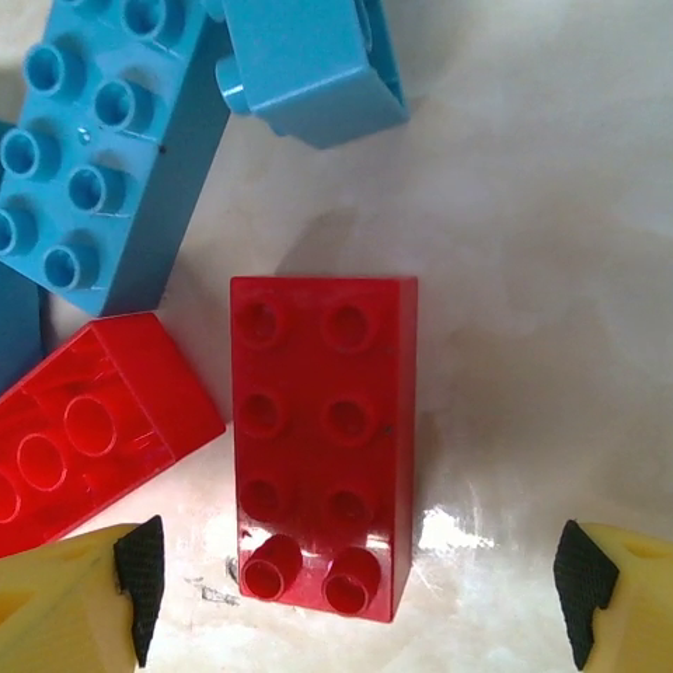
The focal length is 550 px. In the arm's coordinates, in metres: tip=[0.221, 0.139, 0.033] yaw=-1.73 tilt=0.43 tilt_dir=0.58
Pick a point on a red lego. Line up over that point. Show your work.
Red lego: pixel (324, 436)
Spot straight below the gripper: (368, 534)
Offset right in the image ≈ -0.008 m
Offset up in the image ≈ 0.018 m
Image right, in the arm's axes = (cos(yaw), sin(yaw)) = (cos(-1.73), sin(-1.73)) = (-0.159, -0.987)
Image up, in the arm's axes = (-sin(yaw), cos(yaw)) = (0.987, -0.159)
Move = offset right * image right + offset up * image up = -0.008 * (-0.159, -0.987) + 0.018 * (0.987, -0.159) = (0.019, 0.005) m
New position = tip + move = (0.221, 0.139) + (0.019, 0.005) = (0.240, 0.144) m
Length of the move = sqrt(0.019^2 + 0.005^2) = 0.01965 m
Lined up before moving (within 0.02 m)? 0.01965 < 0.02, so yes
